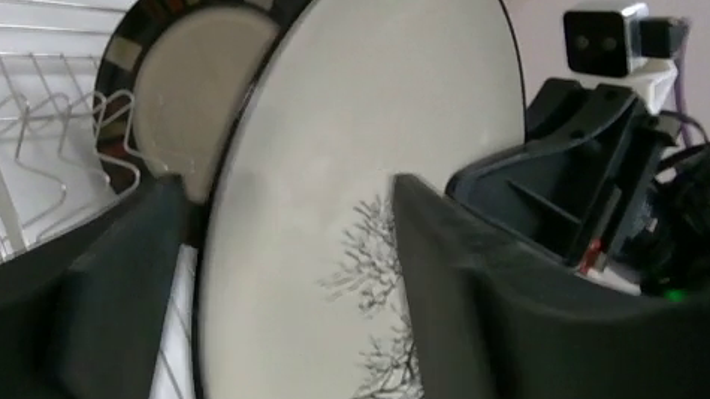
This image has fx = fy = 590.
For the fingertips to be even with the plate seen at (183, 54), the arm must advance twenty-six centimetres.
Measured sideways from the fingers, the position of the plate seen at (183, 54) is ten centimetres to the left.
